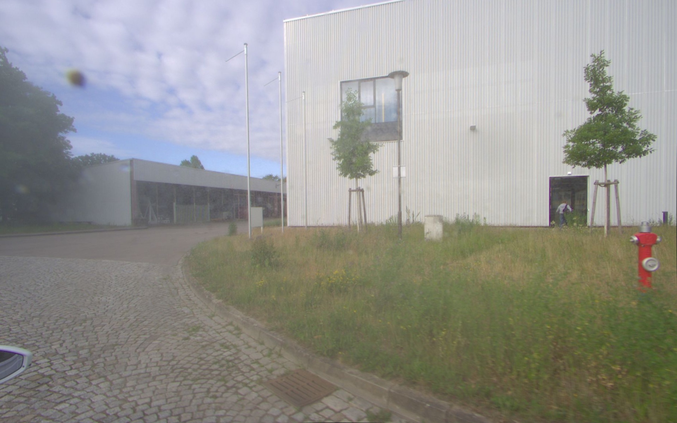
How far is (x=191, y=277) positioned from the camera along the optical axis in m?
7.37

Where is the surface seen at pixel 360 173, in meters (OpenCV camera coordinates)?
(0.88, -1.78, 14.39)

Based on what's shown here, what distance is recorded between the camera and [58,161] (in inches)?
1126

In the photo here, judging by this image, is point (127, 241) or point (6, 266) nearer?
point (6, 266)

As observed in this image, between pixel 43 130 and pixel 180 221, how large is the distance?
42.6 feet

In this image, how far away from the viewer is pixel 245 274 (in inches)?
289

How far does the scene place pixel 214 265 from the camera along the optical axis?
8388 mm

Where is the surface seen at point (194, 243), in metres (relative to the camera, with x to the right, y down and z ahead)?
(-6.49, 1.08, 15.51)

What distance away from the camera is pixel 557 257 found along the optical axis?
7359 mm

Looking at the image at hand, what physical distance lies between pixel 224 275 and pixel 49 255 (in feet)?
26.3

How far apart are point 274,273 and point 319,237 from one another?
174 inches

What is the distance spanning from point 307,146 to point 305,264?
17401mm

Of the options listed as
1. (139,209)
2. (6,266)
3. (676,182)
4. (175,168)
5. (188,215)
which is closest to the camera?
(6,266)

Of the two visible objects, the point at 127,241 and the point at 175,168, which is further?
the point at 175,168

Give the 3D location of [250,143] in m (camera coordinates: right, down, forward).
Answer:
(-3.84, -3.10, 14.96)

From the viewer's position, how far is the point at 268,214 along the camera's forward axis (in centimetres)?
5656

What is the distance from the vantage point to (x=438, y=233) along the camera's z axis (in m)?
11.4

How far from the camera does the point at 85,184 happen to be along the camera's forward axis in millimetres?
31155

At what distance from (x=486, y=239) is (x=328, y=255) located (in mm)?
5465

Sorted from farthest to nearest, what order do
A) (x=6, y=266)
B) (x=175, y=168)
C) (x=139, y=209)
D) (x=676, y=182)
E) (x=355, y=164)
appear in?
(x=175, y=168), (x=139, y=209), (x=676, y=182), (x=355, y=164), (x=6, y=266)

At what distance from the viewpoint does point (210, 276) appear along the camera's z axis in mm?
7281

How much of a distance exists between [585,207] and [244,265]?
23.8 metres

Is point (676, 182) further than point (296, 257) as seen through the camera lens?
Yes
